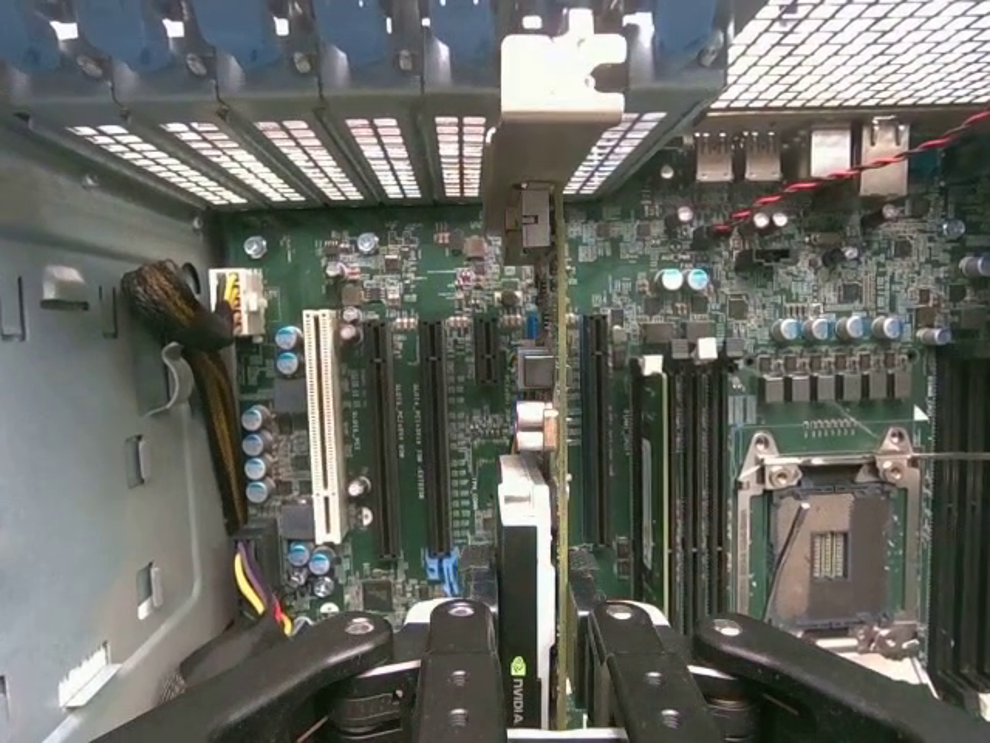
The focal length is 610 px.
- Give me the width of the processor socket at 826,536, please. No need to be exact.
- about 8 centimetres
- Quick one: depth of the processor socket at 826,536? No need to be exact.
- about 24 centimetres
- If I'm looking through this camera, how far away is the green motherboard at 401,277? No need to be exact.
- about 23 centimetres
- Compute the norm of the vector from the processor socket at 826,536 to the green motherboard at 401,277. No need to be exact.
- about 20 centimetres
